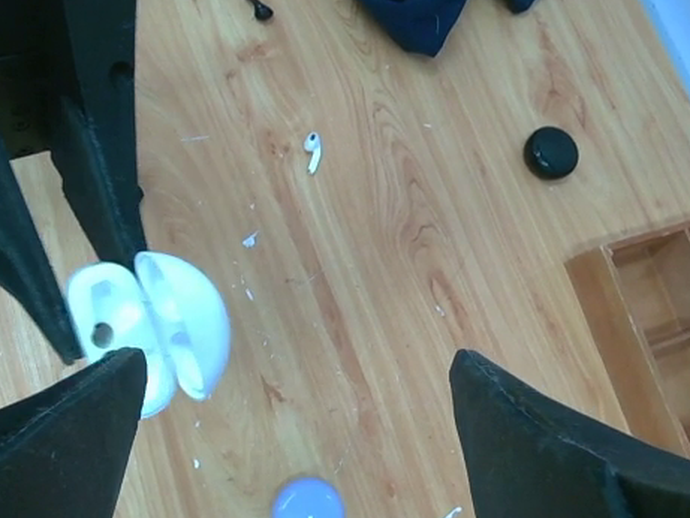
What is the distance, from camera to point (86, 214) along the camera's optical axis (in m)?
0.192

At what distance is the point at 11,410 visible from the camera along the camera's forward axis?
0.322 feet

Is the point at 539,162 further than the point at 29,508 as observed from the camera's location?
Yes

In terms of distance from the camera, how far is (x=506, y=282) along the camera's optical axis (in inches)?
19.36

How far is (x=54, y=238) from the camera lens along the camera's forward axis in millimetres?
408

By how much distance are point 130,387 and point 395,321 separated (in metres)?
0.332

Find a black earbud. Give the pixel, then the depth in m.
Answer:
(255, 3), 0.503 m

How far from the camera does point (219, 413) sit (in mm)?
401

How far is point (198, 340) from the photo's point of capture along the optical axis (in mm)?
165

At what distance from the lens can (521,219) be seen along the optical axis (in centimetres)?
51.4

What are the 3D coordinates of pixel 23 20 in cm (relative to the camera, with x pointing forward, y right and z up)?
(15.9, -8.9, 6.6)

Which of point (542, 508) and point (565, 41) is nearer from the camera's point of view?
point (542, 508)

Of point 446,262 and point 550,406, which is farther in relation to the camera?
point 446,262

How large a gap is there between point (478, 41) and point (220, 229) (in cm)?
30.9

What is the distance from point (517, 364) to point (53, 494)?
0.423m

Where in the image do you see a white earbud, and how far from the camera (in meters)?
(315, 150), 0.480 meters

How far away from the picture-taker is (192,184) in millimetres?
446

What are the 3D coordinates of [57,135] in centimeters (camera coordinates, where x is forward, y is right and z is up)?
(19.0, -9.5, 4.1)

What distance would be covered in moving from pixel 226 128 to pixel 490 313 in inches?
10.25
